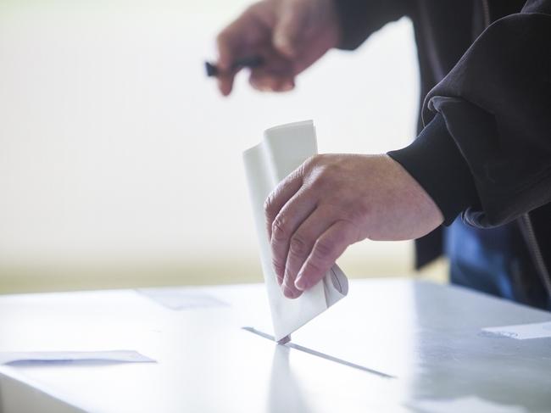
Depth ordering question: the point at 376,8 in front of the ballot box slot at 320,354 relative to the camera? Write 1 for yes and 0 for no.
0
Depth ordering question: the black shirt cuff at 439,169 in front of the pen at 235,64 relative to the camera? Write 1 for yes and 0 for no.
1
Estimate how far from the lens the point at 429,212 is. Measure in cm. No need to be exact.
98cm.
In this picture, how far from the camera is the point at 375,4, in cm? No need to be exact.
152cm.
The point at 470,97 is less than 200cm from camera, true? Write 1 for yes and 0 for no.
1
